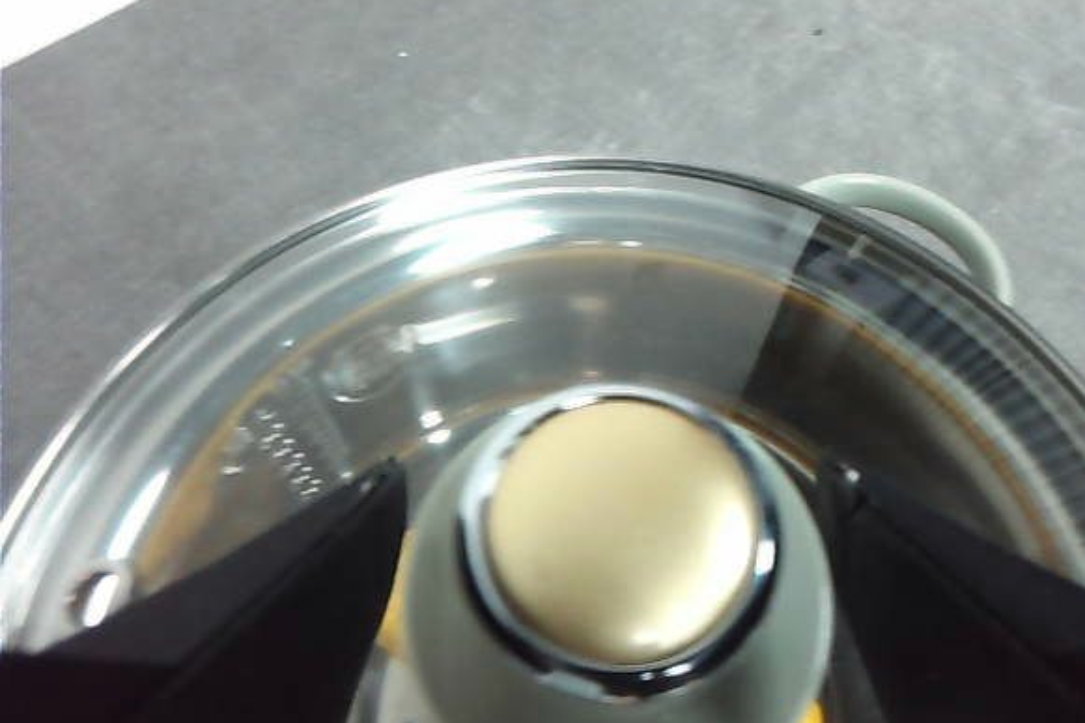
How wide does the hand have to open to take the knob at x=620, y=559? In cm, please.
3.8 cm
Please tell me the depth of the knob at x=620, y=559 as seen from the camera. In cm, please.
11.9 cm
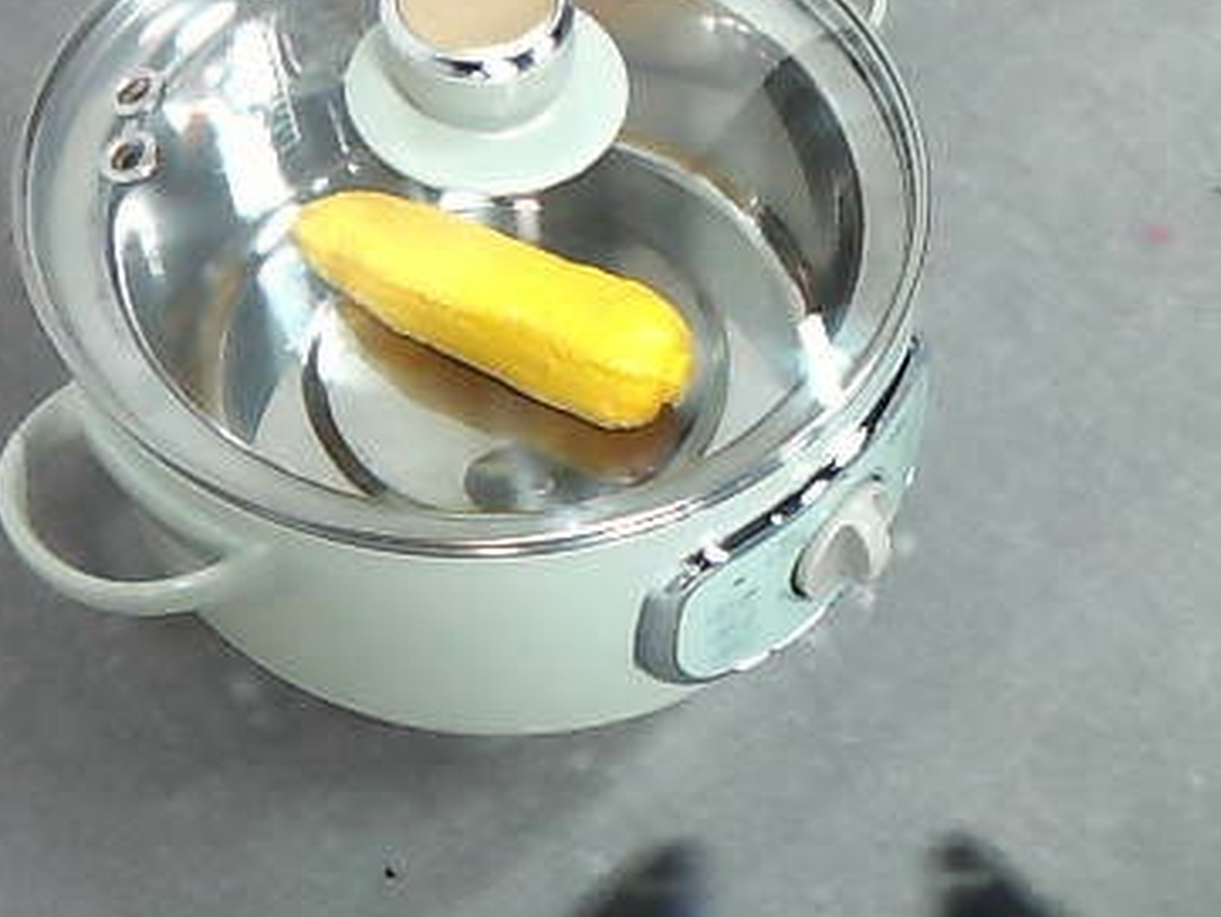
How wide does the hand have to open to take the corn at x=498, y=306? In cm, please.
4.2 cm
Please tell me the depth of the pot at x=448, y=658 as seen from the camera. In cm, please.
41.6 cm
